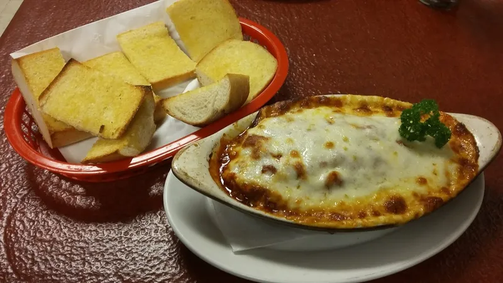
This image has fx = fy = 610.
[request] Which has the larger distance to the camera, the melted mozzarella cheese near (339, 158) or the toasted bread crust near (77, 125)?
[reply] The toasted bread crust is the more distant one.
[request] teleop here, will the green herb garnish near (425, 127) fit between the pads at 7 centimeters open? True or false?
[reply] true
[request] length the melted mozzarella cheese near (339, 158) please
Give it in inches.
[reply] About 5.9 inches.
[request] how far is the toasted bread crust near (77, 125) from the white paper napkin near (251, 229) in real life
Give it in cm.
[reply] Looks like 18.2 centimeters.
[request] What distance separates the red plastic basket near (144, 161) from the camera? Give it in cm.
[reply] Maybe 47.1 centimeters.
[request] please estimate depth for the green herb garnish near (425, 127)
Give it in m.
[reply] That's 0.415 meters.
